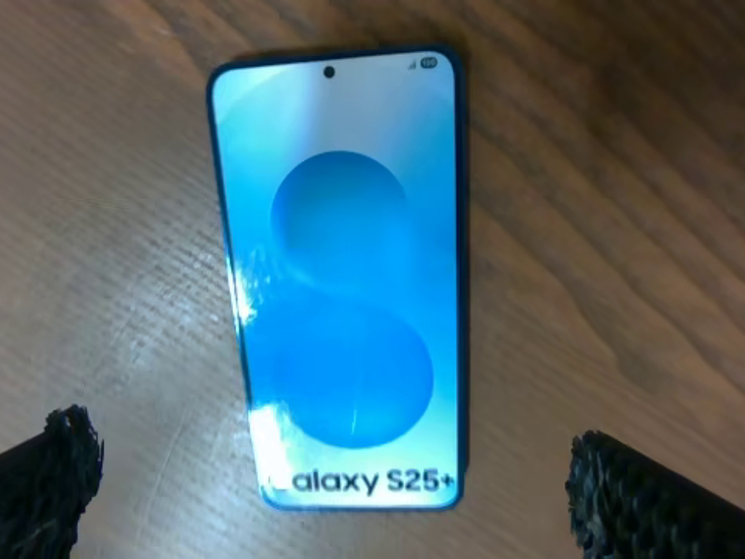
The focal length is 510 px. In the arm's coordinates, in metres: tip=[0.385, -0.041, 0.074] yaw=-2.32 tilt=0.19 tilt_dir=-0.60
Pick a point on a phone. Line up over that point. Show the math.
Phone: at (337, 124)
Spot straight below the gripper: (337, 323)
Offset right in the image ≈ -0.001 m
Offset up in the image ≈ 0.063 m
Image right, in the arm's axes = (cos(yaw), sin(yaw)) = (cos(-2.32), sin(-2.32)) = (-0.681, -0.732)
Image up, in the arm's axes = (-sin(yaw), cos(yaw)) = (0.732, -0.681)
Move = offset right · image right + offset up · image up = -0.001 · (-0.681, -0.732) + 0.063 · (0.732, -0.681) = (0.047, -0.042) m
New position = tip + move = (0.385, -0.041) + (0.047, -0.042) = (0.432, -0.083) m
Length of the move = √(0.047² + (-0.042)²) = 0.063 m
Lined up to begin with (within 0.02 m)? 0.063 ≥ 0.02, so no
